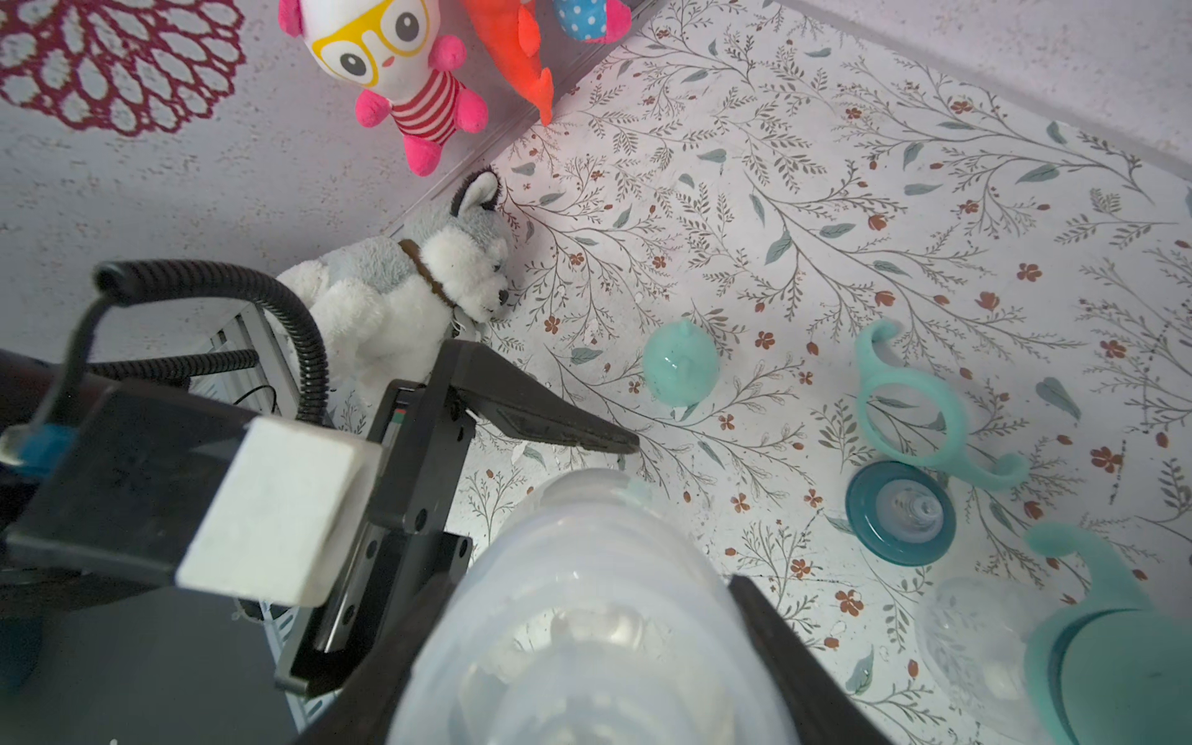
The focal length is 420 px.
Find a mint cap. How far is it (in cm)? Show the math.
Position in the image: (680, 370)
Opposite edges: (661, 401), (700, 327)
Span in the image = √((700 − 661)² + (401 − 327)²) = 84 px
True span ≈ 6.7 cm
Distance = focal length × true span ÷ span in the image = 420 × 6.7 ÷ 84 = 33.5 cm
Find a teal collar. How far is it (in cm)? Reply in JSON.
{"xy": [899, 513], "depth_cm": 28.4}
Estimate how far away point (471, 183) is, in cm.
38.8
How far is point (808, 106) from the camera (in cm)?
45.0
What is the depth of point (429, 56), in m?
0.419
